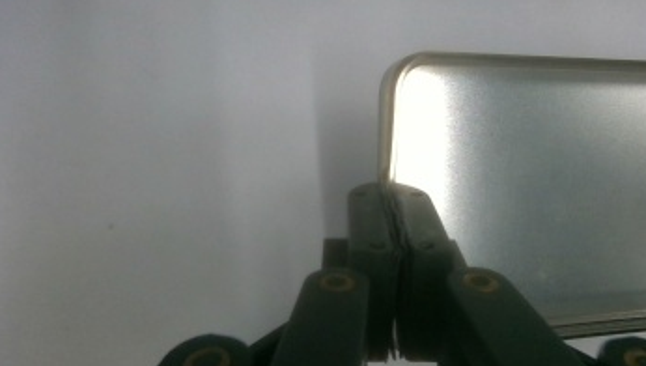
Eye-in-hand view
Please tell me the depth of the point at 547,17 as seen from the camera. 15.2 cm.
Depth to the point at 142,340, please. 12.5 cm.
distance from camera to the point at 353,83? 14.0 cm.
